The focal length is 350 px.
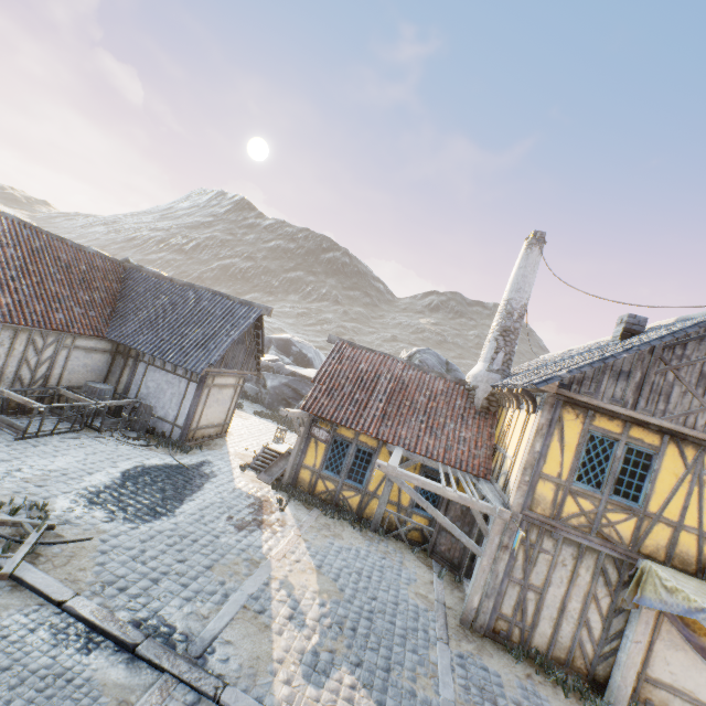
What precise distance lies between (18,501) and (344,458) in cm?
838

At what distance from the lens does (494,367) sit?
43.0 ft

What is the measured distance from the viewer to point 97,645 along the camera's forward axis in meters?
5.13

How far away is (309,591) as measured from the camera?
25.4 ft

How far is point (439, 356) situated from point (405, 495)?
41.3ft

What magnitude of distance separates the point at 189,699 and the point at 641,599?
27.6ft

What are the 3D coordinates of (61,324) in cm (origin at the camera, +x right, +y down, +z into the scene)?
(-974, -94, 1179)

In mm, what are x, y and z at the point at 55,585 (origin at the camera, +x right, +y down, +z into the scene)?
(-4856, 3793, 5766)

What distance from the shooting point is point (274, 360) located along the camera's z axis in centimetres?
3184

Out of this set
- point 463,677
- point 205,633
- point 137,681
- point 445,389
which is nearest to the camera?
point 137,681

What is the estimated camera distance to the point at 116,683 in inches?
186

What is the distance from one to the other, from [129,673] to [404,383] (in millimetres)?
10599

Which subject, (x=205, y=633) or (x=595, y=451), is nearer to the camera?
(x=205, y=633)

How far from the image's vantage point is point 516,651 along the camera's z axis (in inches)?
311

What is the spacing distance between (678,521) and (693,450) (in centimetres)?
157

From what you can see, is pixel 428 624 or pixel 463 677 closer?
pixel 463 677

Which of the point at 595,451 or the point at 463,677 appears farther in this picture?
the point at 595,451

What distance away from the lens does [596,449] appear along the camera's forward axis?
8141 mm

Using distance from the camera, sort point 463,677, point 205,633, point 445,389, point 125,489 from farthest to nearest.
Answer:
point 445,389
point 125,489
point 463,677
point 205,633

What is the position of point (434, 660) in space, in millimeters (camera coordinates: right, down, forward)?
(1606, 6085, 6992)

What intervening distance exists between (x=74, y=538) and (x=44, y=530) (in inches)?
21.1

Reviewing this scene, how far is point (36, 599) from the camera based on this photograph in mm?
5516

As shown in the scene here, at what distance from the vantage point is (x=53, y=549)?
6.53m
